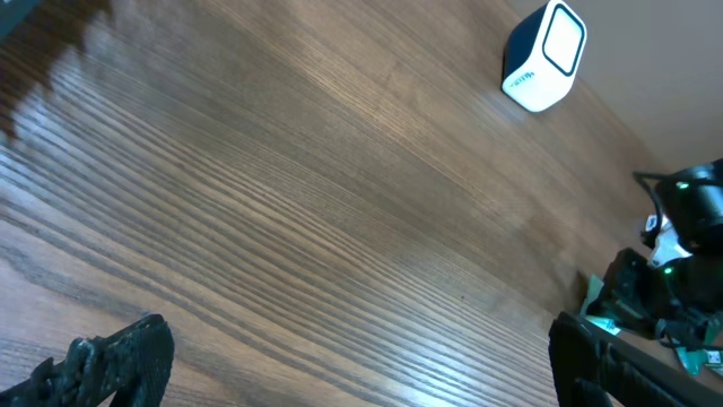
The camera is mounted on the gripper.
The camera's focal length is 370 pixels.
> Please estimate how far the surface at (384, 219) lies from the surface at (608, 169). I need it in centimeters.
51.1
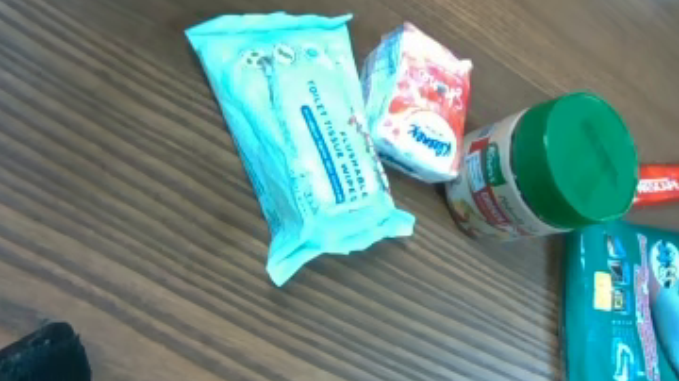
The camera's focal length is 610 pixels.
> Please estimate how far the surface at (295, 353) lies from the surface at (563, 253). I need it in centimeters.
18.5
